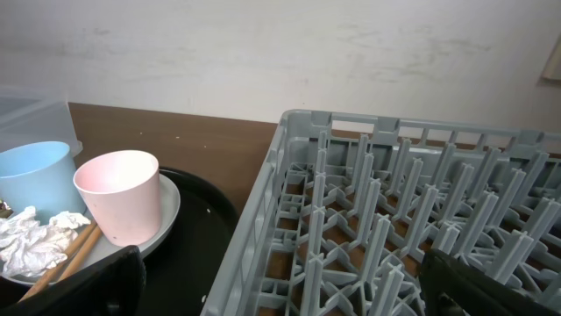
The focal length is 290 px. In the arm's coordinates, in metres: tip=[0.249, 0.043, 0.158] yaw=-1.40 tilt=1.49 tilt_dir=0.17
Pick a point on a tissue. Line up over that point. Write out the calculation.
Tissue: at (33, 244)
Spot straight below the gripper: below the picture
Offset right in the picture ≈ -0.235 m
Offset up in the picture ≈ 0.130 m
Picture right, in the arm's axes = (cos(yaw), sin(yaw)) = (cos(-1.40), sin(-1.40)) = (0.170, -0.985)
Picture up, in the arm's axes = (-sin(yaw), cos(yaw)) = (0.985, 0.170)
Move = offset right × picture right + offset up × picture up = -0.235 × (0.170, -0.985) + 0.130 × (0.985, 0.170) = (0.088, 0.254) m
New position = tip + move = (0.249, 0.043) + (0.088, 0.254) = (0.337, 0.297) m
Length of the move = √(0.088² + 0.254²) = 0.269 m
Already lined up (within 0.02 m)? 0.269 ≥ 0.02, so no
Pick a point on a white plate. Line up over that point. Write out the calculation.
White plate: at (103, 248)
Spot straight below the gripper: below the picture
Offset right in the picture ≈ -0.183 m
Offset up in the picture ≈ 0.148 m
Picture right, in the arm's axes = (cos(yaw), sin(yaw)) = (cos(-1.40), sin(-1.40)) = (0.170, -0.985)
Picture up, in the arm's axes = (-sin(yaw), cos(yaw)) = (0.985, 0.170)
Move = offset right × picture right + offset up × picture up = -0.183 × (0.170, -0.985) + 0.148 × (0.985, 0.170) = (0.115, 0.205) m
New position = tip + move = (0.249, 0.043) + (0.115, 0.205) = (0.364, 0.248) m
Length of the move = √(0.115² + 0.205²) = 0.235 m
Already lined up (within 0.02 m)? 0.235 ≥ 0.02, so no
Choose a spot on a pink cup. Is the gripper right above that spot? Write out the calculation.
Pink cup: at (117, 178)
Spot straight below the gripper: below the picture
Offset right in the picture ≈ -0.177 m
Offset up in the picture ≈ 0.196 m
Picture right, in the arm's axes = (cos(yaw), sin(yaw)) = (cos(-1.40), sin(-1.40)) = (0.170, -0.985)
Picture up, in the arm's axes = (-sin(yaw), cos(yaw)) = (0.985, 0.170)
Move = offset right × picture right + offset up × picture up = -0.177 × (0.170, -0.985) + 0.196 × (0.985, 0.170) = (0.163, 0.208) m
New position = tip + move = (0.249, 0.043) + (0.163, 0.208) = (0.412, 0.251) m
Length of the move = √(0.163² + 0.208²) = 0.264 m
Lined up (within 0.02 m)? 0.264 ≥ 0.02, so no
